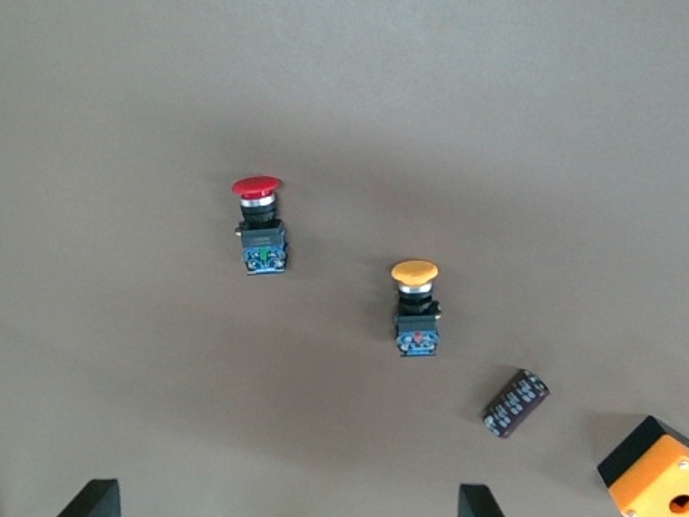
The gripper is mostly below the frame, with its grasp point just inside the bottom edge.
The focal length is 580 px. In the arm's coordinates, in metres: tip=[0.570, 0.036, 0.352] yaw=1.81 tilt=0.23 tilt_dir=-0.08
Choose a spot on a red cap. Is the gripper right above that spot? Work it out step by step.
Red cap: at (255, 188)
Going straight down, the gripper lands at: (344, 224)
Gap right in the image ≈ -0.071 m
Gap up in the image ≈ 0.036 m
Image right, in the arm's axes = (cos(yaw), sin(yaw)) = (cos(1.81), sin(1.81)) = (-0.237, 0.972)
Image up, in the arm's axes = (-sin(yaw), cos(yaw)) = (-0.972, -0.237)
Move = gap right × image right + gap up × image up = -0.071 × (-0.237, 0.972) + 0.036 × (-0.972, -0.237) = (-0.018, -0.078) m
Goal = tip + move = (0.570, 0.036) + (-0.018, -0.078) = (0.552, -0.042) m
Length of the move = √((-0.018)² + (-0.078)²) = 0.080 m
Lined up (within 0.02 m)? 0.080 ≥ 0.02, so no
